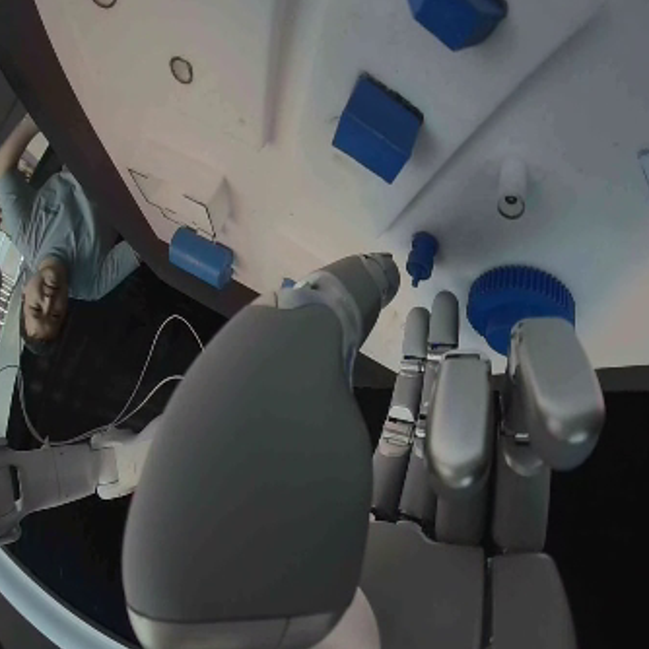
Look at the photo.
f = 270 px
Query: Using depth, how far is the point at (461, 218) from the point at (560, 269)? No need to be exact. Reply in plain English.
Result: That's roughly 0.05 m.
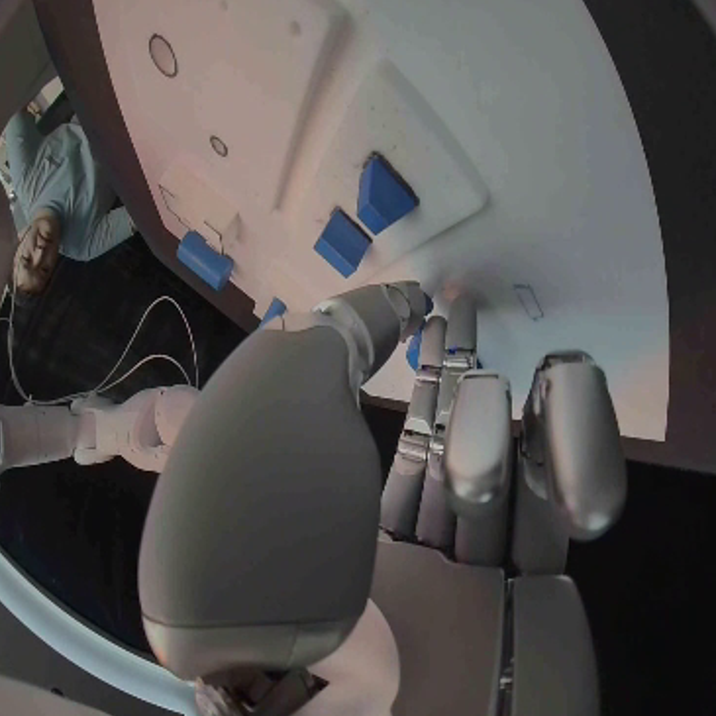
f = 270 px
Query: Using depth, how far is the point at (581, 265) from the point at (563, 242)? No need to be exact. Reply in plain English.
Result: That's roughly 0.01 m.
